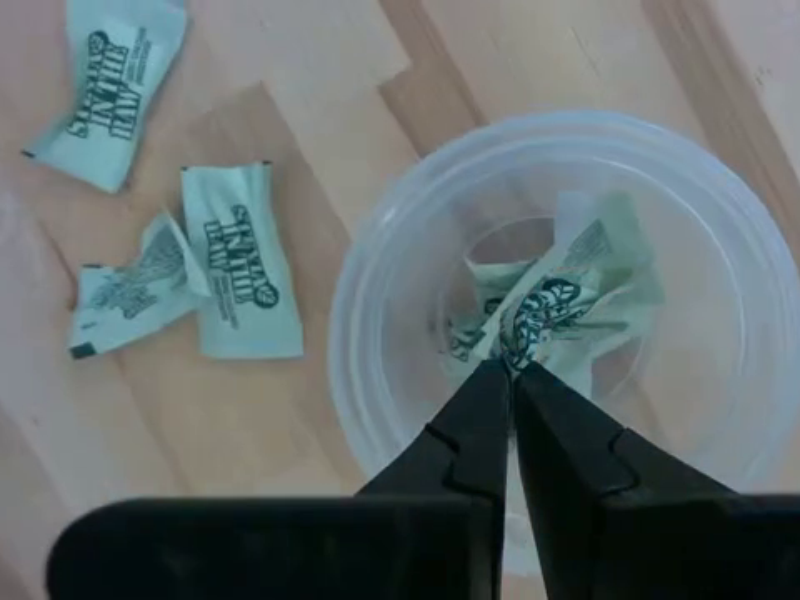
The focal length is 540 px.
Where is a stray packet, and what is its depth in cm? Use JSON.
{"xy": [249, 322], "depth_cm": 17.2}
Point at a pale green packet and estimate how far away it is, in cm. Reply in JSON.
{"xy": [134, 299], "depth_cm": 17.3}
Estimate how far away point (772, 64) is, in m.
0.16
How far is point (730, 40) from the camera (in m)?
0.16
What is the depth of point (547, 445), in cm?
7.9
